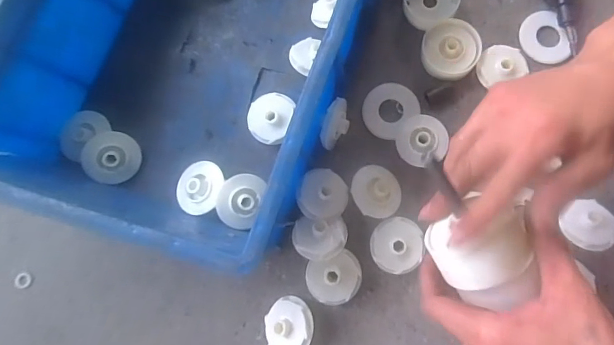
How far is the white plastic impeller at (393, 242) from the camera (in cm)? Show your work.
Edge pixels: (396, 216), (396, 275)
Physical size: about 6.1 cm
Size in the image = 275 - 216 = 59 px
Focal length: about 440 px
Depth = focal length * physical size / size in the image = 440 * 6.1 / 59 = 45.5 cm
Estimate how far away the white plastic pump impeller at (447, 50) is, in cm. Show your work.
Edge pixels: (451, 18), (451, 81)
Physical size: about 7.1 cm
Size in the image = 81 - 18 = 63 px
Depth = focal length * physical size / size in the image = 440 * 7.1 / 63 = 49.6 cm
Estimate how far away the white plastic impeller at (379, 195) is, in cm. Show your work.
Edge pixels: (376, 165), (376, 219)
Physical size: about 5.7 cm
Size in the image = 219 - 165 = 54 px
Depth = focal length * physical size / size in the image = 440 * 5.7 / 54 = 46.4 cm
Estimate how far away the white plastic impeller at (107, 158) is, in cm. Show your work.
Edge pixels: (79, 158), (142, 158)
Physical size: about 6.7 cm
Size in the image = 142 - 79 = 63 px
Depth = focal length * physical size / size in the image = 440 * 6.7 / 63 = 46.8 cm
